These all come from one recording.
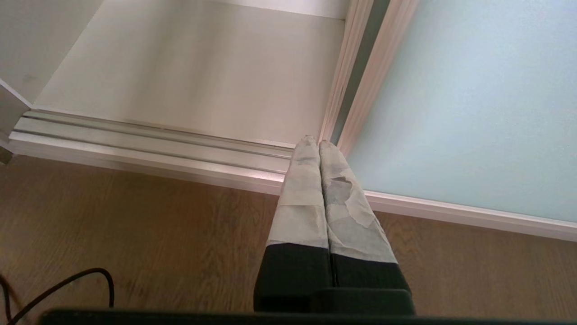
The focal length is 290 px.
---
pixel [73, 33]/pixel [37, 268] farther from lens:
pixel [73, 33]
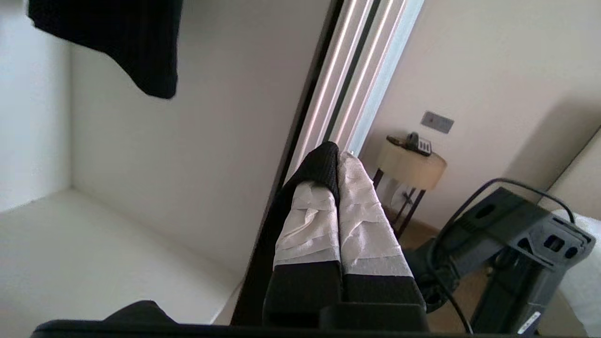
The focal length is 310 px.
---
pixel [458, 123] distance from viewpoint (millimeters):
2031
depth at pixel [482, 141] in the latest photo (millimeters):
2022
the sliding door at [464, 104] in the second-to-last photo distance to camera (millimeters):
356
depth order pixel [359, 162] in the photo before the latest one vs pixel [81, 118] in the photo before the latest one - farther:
pixel [81, 118] in the photo before the latest one
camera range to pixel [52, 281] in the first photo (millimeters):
563
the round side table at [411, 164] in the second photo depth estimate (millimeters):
1845
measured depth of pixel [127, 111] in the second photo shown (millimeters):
586
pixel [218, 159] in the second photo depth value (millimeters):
562
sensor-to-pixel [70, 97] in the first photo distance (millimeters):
672
